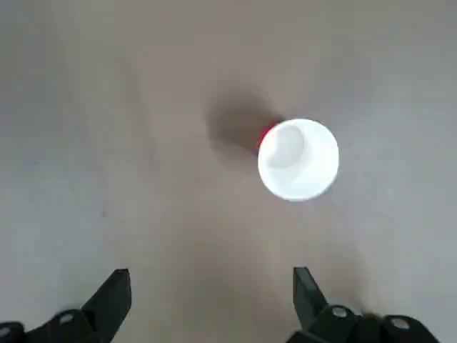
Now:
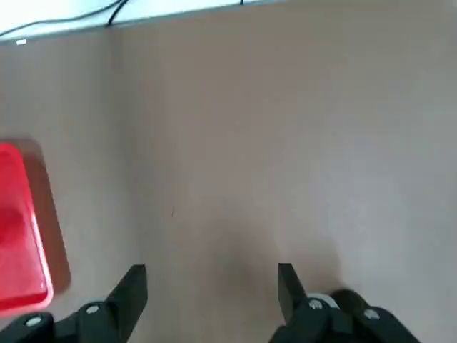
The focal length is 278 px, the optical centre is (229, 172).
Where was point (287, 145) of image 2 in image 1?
[287, 111]
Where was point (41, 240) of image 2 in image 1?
out of view
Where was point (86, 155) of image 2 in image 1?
out of view
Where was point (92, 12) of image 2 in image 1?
out of view
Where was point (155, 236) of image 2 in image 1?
[76, 260]
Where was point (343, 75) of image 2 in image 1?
out of view
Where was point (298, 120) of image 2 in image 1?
[309, 64]
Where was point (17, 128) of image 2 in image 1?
out of view
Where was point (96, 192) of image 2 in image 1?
out of view
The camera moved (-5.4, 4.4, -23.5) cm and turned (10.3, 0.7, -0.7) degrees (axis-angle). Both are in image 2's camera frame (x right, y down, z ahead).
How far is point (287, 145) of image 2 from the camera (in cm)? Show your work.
In image 1: (287, 111)
Lens distortion: small
Corrected for the turn = (287, 111) rotated by (-10.3, -0.7, 0.7) degrees = (283, 163)
Shift in y = 163 - 145 = 18 px
Pixels from centre = 163 - 172 = -9 px
Depth = (focal length × move down - pixels from centre × move ahead) / shift = (278 × 4.4 - (-9) × (-23.5)) / 18 = (1223.2 - 211.5) / 18 = 1011.7 / 18 = 56.2 cm
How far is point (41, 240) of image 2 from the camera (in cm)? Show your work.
In image 1: out of view, so can't triangulate
Estimated depth ≈ 53.3 cm
